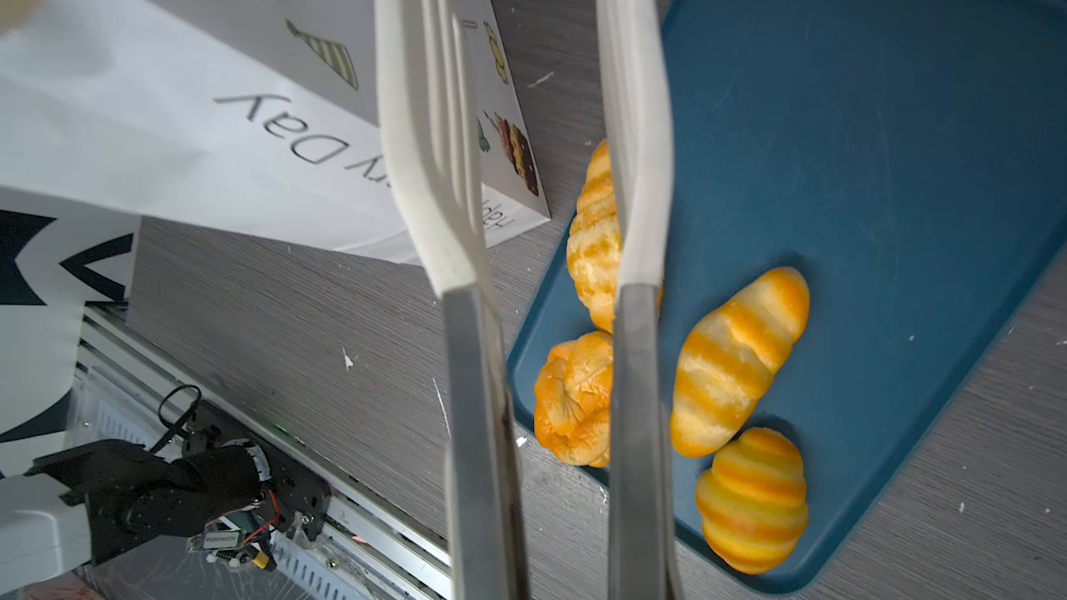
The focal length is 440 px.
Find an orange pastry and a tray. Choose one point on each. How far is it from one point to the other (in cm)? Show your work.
Orange pastry: at (752, 489), depth ~ 27.2 cm
Tray: at (912, 115), depth ~ 26.4 cm
Gap across the image ~ 23.3 cm
Depth gap = 27.2 - 26.4 = 0.8 cm
Distance = sqrt(gap across the image**2 + depth gap**2) = sqrt(23.3**2 + 0.8**2) = 23.3 cm
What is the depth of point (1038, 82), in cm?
24.6
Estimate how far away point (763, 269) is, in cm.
29.6
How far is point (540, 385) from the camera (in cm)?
30.7
